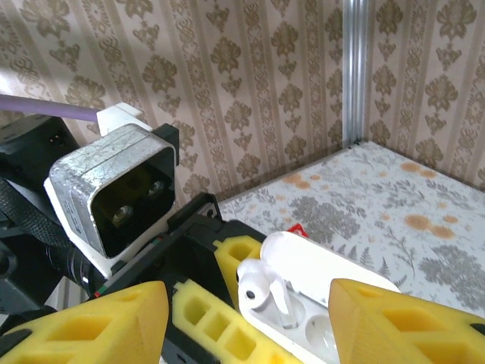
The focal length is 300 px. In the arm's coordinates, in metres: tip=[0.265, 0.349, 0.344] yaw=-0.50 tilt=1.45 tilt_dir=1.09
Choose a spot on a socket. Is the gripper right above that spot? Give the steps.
Socket: pixel (298, 310)
Going straight down, the gripper lands at: (264, 352)
Offset right in the picture ≈ 0.015 m
Offset up in the picture ≈ 0.010 m
Picture right, in the arm's axes = (cos(yaw), sin(yaw)) = (cos(-0.50), sin(-0.50)) = (0.878, -0.479)
Picture up, in the arm's axes = (-sin(yaw), cos(yaw)) = (0.479, 0.878)
Move = offset right * picture right + offset up * picture up = 0.015 * (0.878, -0.479) + 0.010 * (0.479, 0.878) = (0.018, 0.002) m
Goal = tip + move = (0.265, 0.349) + (0.018, 0.002) = (0.283, 0.351) m
Length of the move = sqrt(0.018^2 + 0.002^2) = 0.018 m
Lined up (within 0.02 m)? 0.018 < 0.02, so yes
